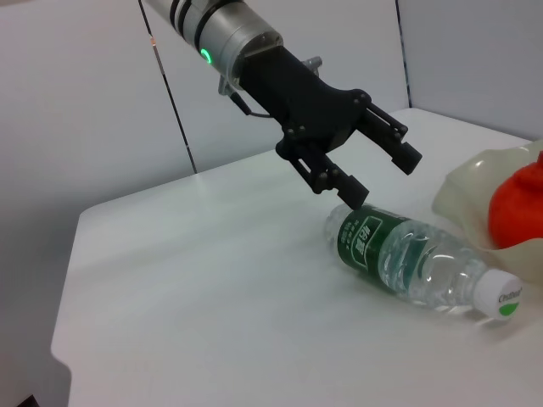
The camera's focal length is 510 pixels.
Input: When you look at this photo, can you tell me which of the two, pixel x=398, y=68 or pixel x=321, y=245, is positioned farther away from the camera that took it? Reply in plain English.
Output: Pixel x=398, y=68 is further away.
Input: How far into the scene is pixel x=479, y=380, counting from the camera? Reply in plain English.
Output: 12.9 inches.
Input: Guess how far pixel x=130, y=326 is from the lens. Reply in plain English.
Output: Close to 19.3 inches.
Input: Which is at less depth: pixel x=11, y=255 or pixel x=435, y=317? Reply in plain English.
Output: Pixel x=435, y=317.
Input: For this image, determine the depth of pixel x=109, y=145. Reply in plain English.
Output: It's 33.2 inches away.
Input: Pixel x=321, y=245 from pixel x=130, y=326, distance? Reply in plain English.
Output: They're about 8.2 inches apart.
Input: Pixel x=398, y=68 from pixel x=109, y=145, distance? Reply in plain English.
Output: The distance is about 20.4 inches.
